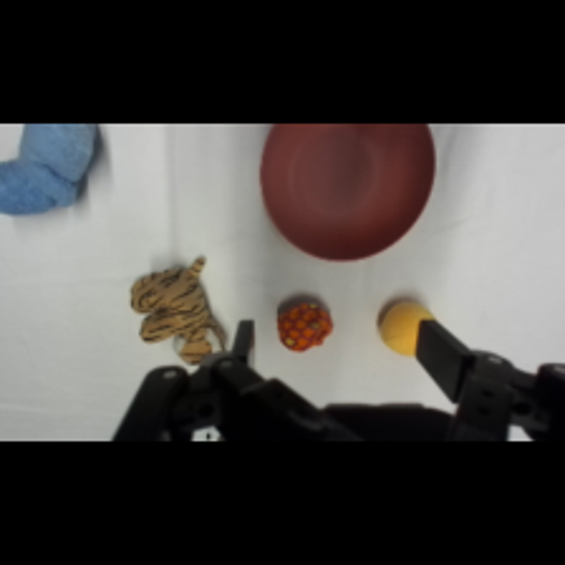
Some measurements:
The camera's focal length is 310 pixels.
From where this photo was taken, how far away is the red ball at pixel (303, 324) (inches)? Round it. ~15 inches
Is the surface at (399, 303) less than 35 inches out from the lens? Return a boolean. true
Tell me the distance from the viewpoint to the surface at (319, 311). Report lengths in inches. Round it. ~15 inches
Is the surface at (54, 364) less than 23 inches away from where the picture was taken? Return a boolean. true
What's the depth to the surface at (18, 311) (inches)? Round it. ~17 inches
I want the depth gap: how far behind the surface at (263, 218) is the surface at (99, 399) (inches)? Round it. ~3 inches
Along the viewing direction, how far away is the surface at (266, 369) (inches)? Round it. ~18 inches
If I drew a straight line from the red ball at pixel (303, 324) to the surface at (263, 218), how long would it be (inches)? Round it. ~6 inches
